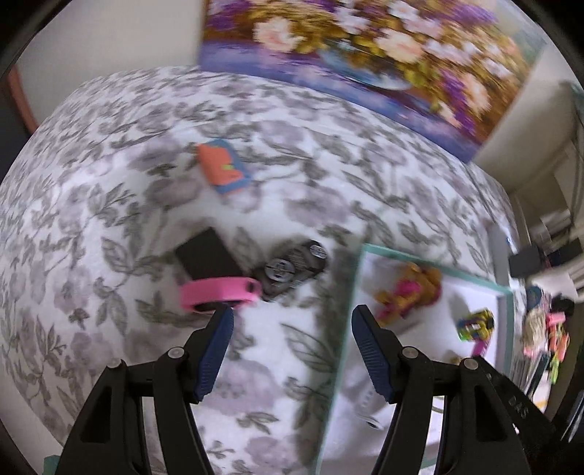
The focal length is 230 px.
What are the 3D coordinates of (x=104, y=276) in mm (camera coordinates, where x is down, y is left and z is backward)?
(27, 193, -171)

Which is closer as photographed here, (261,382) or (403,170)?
(261,382)

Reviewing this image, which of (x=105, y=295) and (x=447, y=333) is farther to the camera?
(x=447, y=333)

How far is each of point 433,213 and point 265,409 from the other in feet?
1.025

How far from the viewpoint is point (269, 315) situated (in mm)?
190

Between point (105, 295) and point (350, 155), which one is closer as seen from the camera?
point (105, 295)

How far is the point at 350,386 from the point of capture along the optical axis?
0.174 m

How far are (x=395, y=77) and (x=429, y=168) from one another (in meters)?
0.169

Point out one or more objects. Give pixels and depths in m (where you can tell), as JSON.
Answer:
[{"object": "pink ring", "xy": [221, 292]}, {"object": "small black toy car", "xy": [292, 269], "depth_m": 0.180}, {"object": "black box", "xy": [208, 256], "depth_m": 0.168}]

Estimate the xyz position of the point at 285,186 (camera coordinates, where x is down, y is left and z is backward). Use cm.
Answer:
(-7.0, 0.6, -23.8)

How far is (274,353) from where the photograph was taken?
0.179 meters

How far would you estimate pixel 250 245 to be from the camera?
0.689 feet

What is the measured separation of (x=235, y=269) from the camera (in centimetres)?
16.6

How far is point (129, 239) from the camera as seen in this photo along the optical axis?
0.190 metres

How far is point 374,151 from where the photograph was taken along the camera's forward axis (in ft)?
0.941

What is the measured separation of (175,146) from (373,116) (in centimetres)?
32.4

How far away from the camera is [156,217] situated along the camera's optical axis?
0.667 feet

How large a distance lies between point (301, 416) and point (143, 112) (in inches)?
18.31
